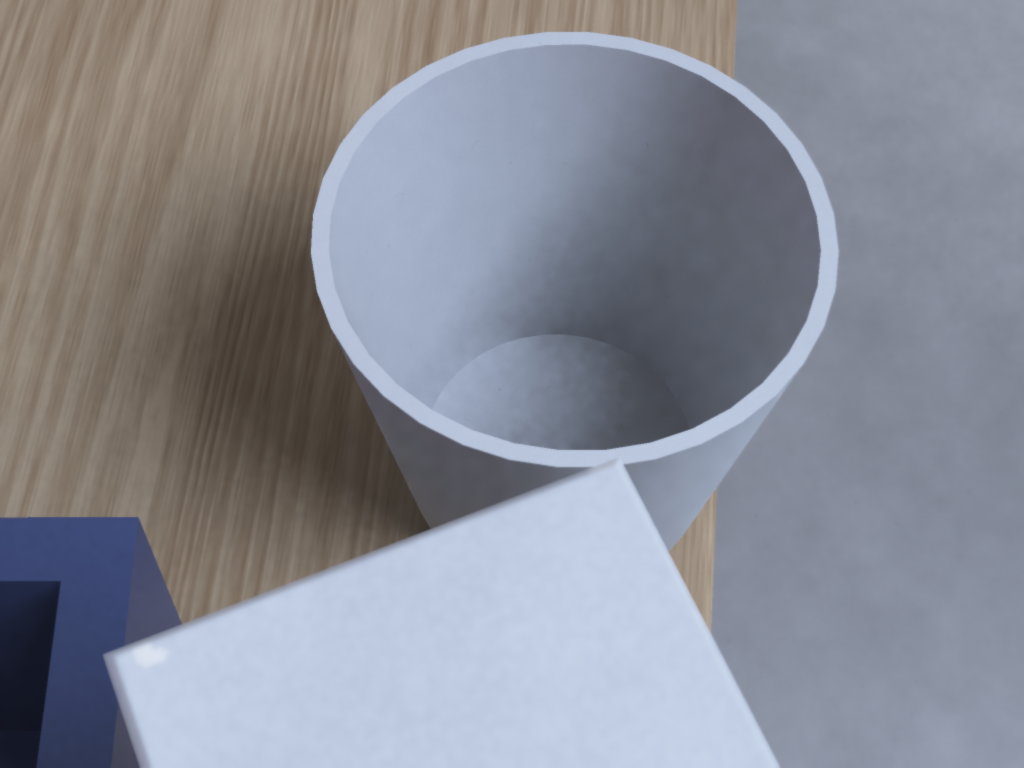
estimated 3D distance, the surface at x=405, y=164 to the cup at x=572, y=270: 0.06 m
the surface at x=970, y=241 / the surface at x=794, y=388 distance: 0.20 m
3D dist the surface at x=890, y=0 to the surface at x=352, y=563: 1.41 m
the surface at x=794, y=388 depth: 1.27 m
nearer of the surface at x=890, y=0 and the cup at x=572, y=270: the cup at x=572, y=270
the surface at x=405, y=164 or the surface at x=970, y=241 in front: the surface at x=405, y=164
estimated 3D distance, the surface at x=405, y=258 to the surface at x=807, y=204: 0.08 m
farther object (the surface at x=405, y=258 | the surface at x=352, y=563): the surface at x=405, y=258
